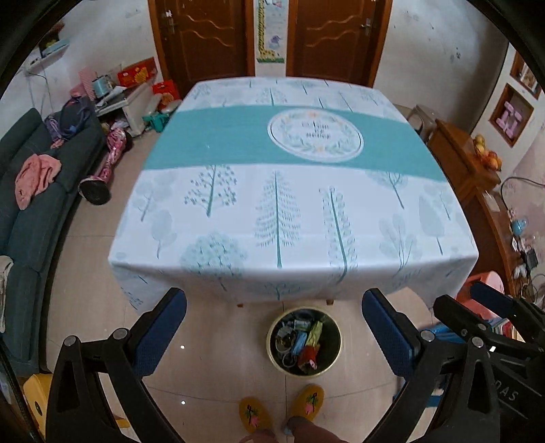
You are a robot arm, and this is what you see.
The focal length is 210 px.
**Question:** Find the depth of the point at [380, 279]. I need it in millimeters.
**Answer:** Somewhere near 283 millimeters.

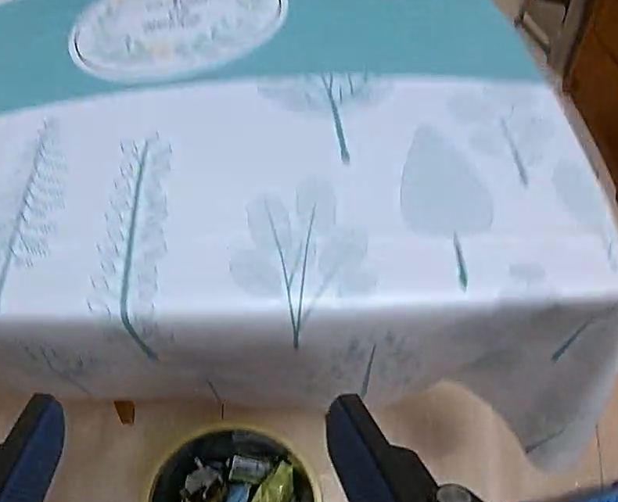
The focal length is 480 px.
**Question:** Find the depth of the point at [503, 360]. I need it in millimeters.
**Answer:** Somewhere near 349 millimeters.

